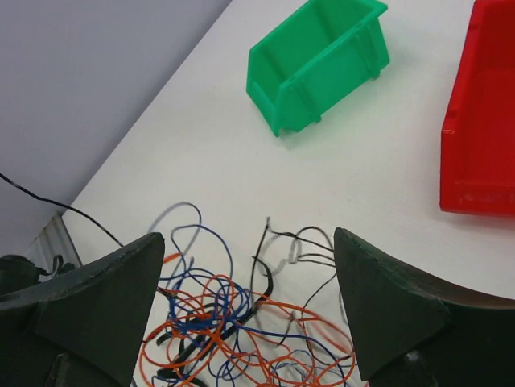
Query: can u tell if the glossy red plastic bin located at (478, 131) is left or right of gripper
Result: Right
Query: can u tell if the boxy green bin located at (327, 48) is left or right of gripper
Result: Right
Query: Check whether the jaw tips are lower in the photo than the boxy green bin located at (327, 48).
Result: Yes
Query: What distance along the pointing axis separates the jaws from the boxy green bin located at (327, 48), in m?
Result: 0.267m
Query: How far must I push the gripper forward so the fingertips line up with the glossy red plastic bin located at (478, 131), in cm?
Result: 15.4cm
